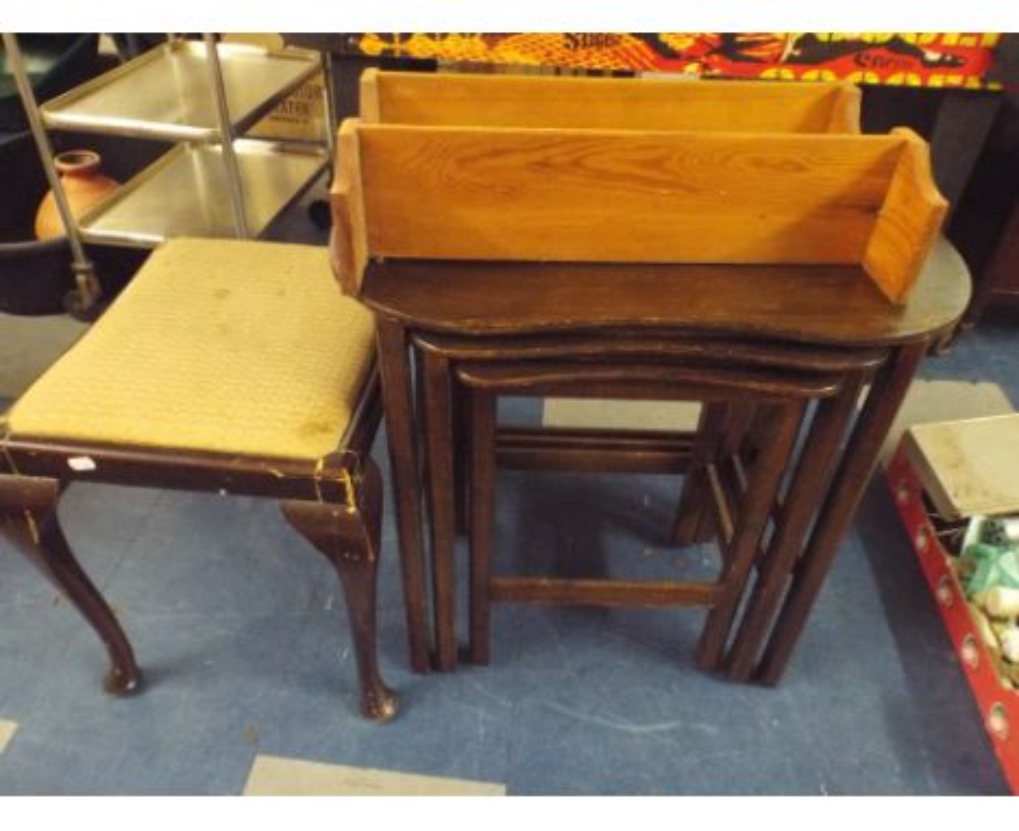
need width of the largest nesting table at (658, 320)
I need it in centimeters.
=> 50.9 centimeters
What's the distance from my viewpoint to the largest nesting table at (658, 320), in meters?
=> 1.054 meters
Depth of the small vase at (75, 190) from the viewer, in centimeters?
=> 194.0 centimeters
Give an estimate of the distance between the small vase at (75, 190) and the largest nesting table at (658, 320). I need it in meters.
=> 1.299 meters
